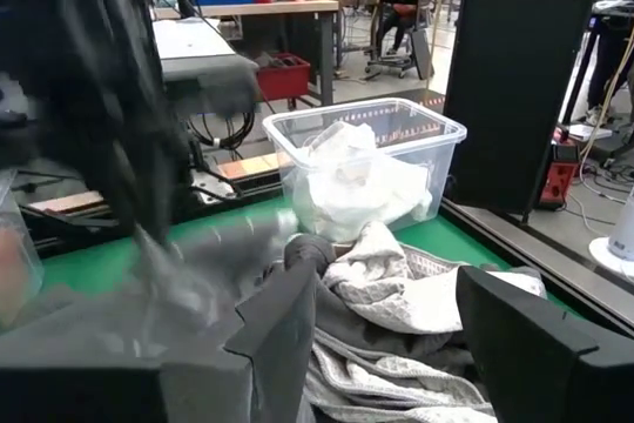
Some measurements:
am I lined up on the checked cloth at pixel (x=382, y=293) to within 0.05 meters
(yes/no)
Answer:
No
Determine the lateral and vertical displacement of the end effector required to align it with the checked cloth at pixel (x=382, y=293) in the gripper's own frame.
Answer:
Right 0.011 meters and down 0.103 meters
